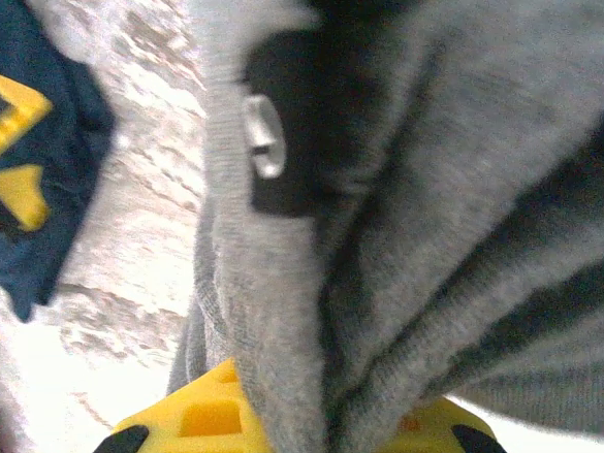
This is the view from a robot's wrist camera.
point [161, 262] distance from lens - 31.0 cm.
point [52, 264] or point [182, 299] farther away - Point [52, 264].
depth to point [356, 389] - 6.1 cm.
point [164, 288] → point [366, 389] length - 27.8 cm.
lens-to-point [366, 389] distance - 6.0 cm.
depth of point [49, 44] - 35.2 cm.
